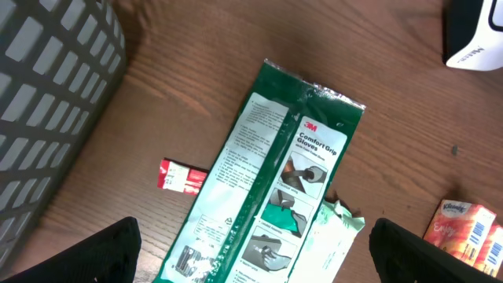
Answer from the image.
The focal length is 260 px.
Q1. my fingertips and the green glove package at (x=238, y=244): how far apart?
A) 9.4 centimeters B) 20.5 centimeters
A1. B

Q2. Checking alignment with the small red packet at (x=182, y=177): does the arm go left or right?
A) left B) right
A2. A

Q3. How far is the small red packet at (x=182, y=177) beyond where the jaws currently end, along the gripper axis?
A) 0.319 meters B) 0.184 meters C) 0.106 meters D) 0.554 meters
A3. B

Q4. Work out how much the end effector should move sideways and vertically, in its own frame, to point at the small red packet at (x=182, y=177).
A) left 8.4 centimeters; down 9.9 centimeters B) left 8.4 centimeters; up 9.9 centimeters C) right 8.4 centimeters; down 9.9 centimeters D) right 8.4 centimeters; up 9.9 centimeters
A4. A

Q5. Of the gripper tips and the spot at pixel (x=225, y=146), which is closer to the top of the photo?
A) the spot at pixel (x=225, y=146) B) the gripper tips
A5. A

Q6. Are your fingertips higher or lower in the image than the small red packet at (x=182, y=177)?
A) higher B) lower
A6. B

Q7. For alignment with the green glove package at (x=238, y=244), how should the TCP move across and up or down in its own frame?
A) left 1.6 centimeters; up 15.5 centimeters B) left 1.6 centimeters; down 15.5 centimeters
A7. B

